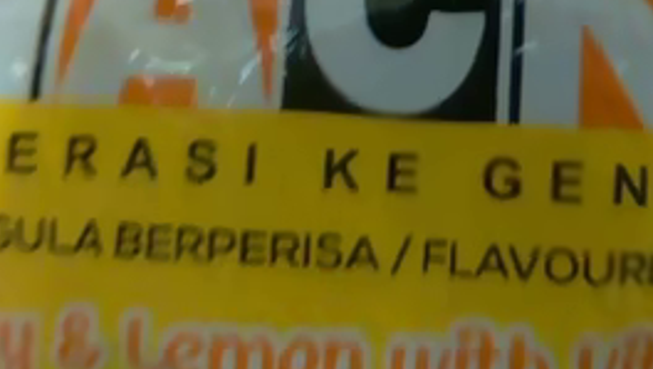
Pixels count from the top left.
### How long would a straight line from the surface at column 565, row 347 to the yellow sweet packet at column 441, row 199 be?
1.5 centimetres

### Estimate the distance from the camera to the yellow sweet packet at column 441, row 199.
6.3 centimetres

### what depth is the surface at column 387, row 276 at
6.3 centimetres

